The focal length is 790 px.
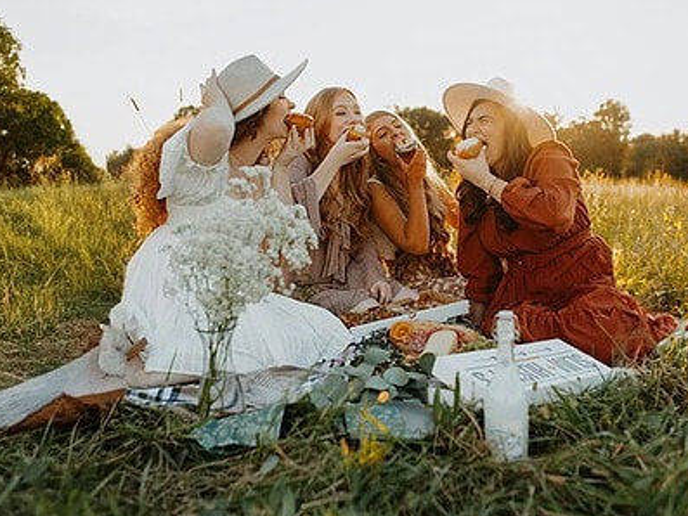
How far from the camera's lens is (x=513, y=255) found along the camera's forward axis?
400cm

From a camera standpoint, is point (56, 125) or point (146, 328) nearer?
point (146, 328)

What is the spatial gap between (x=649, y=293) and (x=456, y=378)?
8.67 ft

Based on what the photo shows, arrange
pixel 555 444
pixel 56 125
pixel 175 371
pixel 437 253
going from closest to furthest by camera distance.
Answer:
pixel 555 444 → pixel 175 371 → pixel 437 253 → pixel 56 125

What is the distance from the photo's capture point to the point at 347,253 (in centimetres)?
524

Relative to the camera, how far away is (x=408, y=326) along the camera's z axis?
12.0 feet

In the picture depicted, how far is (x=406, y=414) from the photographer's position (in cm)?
258

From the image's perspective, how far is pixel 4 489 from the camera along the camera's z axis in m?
2.17

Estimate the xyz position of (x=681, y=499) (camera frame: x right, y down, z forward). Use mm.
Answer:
(864, 618, 1975)

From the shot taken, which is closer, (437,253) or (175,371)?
(175,371)

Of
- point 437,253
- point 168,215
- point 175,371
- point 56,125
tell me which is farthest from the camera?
point 56,125

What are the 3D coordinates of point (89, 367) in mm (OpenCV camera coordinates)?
(-1092, 473, 3407)

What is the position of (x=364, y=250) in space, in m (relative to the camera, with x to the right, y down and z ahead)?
(0.14, -0.05, 5.25)

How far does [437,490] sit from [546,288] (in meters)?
1.87

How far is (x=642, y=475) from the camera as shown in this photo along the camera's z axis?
7.11 ft

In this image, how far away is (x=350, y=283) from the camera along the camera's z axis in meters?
5.20

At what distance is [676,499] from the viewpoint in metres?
2.04

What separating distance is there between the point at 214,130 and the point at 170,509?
1481 millimetres

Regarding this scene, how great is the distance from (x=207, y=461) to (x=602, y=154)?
29457 millimetres

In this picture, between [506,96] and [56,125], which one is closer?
[506,96]

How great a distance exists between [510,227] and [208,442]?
2059mm

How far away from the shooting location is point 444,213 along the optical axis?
5.45 m

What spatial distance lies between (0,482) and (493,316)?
2.61m
